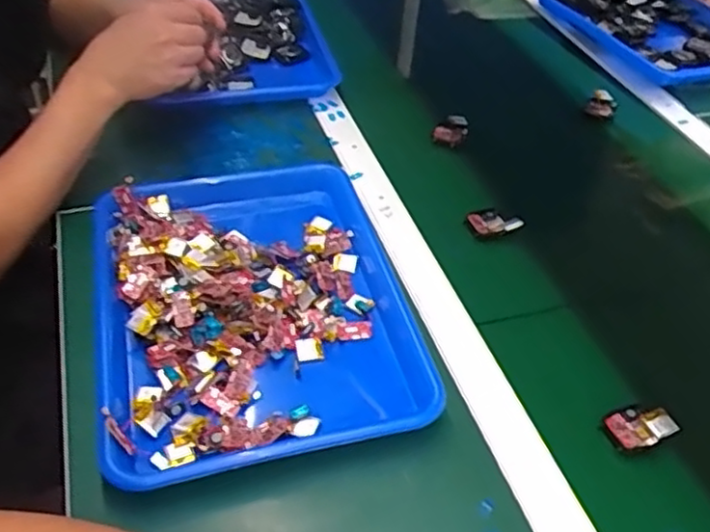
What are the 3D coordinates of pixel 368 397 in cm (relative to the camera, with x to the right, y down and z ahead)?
(1.0, 10.1, 53.9)

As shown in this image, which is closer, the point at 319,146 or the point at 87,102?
the point at 87,102

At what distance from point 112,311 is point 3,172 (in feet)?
0.56

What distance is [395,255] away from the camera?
0.70m

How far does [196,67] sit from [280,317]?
294mm

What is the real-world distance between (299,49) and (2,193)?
17.64 inches

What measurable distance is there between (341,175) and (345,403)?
0.847 feet

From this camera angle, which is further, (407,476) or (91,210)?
(91,210)

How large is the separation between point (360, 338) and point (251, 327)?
9.1 cm

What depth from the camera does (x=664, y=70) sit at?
0.91 m

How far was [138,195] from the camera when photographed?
26.72 inches

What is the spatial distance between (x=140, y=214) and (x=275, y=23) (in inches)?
15.73

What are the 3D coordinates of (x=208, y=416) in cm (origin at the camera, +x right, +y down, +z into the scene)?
(-10.7, 11.1, 51.9)

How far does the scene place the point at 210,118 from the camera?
0.81 meters

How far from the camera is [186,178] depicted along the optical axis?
0.69m

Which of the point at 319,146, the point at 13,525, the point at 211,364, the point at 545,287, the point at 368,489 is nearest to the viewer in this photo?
the point at 13,525

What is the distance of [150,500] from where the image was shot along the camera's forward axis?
0.47m

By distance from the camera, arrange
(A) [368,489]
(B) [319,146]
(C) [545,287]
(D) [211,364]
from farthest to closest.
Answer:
(B) [319,146]
(C) [545,287]
(D) [211,364]
(A) [368,489]

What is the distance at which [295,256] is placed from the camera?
0.64 metres

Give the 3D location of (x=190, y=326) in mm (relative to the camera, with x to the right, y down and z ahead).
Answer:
(-133, 49, 572)

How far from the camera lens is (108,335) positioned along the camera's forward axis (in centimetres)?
58.4

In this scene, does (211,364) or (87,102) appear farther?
(87,102)

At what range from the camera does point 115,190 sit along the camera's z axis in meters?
0.67
